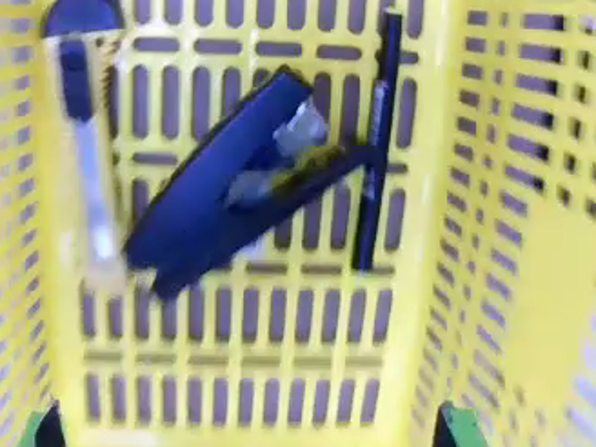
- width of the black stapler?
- ~4.9 centimetres.
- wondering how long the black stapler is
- ~10.7 centimetres.
